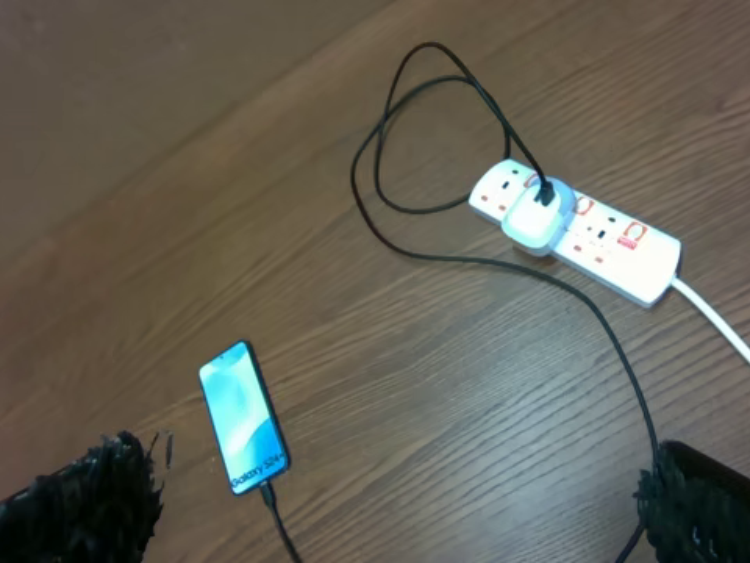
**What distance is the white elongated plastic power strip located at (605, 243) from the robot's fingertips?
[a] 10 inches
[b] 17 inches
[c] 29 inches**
b

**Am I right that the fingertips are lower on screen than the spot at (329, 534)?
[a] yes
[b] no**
b

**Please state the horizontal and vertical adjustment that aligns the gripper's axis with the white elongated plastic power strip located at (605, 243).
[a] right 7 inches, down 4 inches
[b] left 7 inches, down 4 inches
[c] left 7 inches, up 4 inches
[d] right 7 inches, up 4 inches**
a

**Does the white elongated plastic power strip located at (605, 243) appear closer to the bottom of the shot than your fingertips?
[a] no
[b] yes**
a

